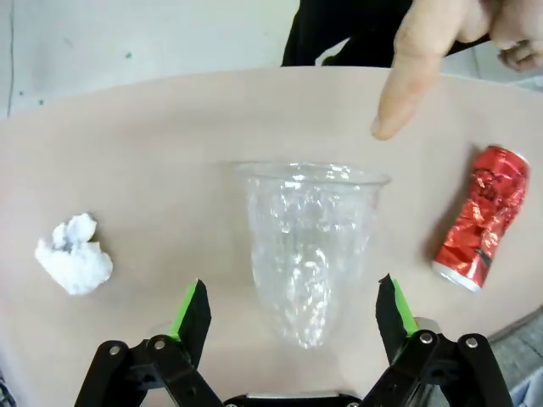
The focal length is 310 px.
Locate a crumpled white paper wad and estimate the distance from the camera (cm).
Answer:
(74, 253), 17.7 cm

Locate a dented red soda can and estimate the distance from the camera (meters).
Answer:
(482, 216), 0.213 meters

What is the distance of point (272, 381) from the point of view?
23.8 centimetres

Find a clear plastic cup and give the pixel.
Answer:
(310, 247)

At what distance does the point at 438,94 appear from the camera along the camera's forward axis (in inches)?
9.15

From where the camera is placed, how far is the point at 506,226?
208mm

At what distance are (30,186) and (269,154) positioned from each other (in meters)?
0.198

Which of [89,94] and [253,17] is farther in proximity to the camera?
[253,17]

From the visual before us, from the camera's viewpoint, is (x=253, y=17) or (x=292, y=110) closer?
(x=292, y=110)

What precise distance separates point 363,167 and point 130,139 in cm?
17.7

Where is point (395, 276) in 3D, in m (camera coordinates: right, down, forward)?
(0.103, 0.058, 0.243)

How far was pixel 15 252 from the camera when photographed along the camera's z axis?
0.197 m

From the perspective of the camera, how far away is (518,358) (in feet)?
0.752

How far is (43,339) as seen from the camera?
0.680 ft

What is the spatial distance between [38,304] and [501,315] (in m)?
0.475

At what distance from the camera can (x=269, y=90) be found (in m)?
0.214

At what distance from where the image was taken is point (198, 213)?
21.6cm

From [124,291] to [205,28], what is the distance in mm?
1090

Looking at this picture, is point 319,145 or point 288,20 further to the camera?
point 288,20

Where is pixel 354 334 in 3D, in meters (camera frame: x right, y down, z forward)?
(0.068, 0.108, 0.243)
